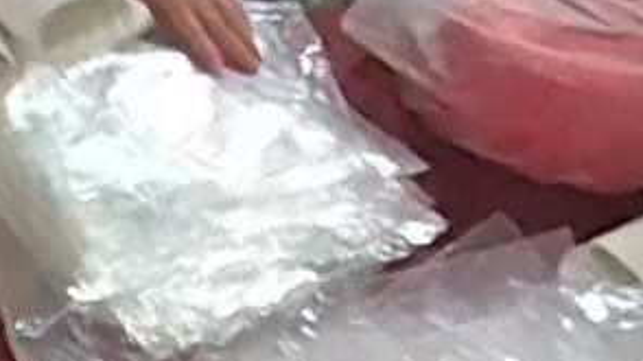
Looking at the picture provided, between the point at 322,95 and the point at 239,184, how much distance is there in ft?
0.50

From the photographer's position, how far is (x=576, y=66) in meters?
1.08

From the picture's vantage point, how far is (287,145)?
42.47 inches

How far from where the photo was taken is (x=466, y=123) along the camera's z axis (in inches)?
43.63

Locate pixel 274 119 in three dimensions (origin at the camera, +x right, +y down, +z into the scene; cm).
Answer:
(-4.1, -5.3, 111.1)

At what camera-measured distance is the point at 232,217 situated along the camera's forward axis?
3.265ft

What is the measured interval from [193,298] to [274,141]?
196 millimetres

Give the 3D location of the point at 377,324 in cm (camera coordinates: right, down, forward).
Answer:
(3.6, 9.4, 86.1)

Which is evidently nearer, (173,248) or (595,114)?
(173,248)

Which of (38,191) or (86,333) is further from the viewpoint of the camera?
(38,191)

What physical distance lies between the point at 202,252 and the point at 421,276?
0.17 metres

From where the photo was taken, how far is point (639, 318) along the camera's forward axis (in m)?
0.89

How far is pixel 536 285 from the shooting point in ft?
2.84

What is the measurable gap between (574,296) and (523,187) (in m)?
0.25

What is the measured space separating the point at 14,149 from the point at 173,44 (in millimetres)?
205

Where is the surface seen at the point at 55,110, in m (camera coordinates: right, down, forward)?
(-0.224, -0.059, 1.066)

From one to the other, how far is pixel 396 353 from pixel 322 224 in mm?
218

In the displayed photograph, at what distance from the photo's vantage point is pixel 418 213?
3.413 feet

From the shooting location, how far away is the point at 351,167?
1.04 m

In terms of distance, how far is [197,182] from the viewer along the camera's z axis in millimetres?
1030
